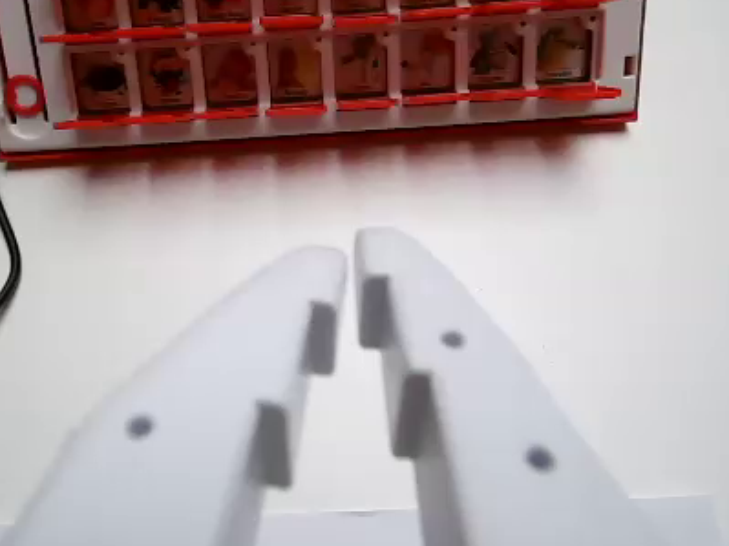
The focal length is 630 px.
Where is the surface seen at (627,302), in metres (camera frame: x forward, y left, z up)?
(0.277, -0.106, -0.011)

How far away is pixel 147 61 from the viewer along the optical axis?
0.284m

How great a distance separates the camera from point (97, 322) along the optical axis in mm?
263

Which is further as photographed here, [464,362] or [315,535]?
[315,535]

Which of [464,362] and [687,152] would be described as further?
[687,152]

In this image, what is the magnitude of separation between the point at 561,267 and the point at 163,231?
0.576 feet

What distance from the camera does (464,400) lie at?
7.3 cm

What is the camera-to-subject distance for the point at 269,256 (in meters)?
0.280

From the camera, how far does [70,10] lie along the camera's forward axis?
10.59 inches

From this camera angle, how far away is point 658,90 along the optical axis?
326 mm

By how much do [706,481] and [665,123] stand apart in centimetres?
16.2

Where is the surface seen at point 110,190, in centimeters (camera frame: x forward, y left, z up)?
(29.1, 12.2, 3.9)

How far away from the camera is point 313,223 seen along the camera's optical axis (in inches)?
11.33

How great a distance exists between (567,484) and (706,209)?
0.271 metres

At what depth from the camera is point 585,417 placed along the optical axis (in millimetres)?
257

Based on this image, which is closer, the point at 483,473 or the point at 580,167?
the point at 483,473

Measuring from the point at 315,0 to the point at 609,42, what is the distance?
135 mm
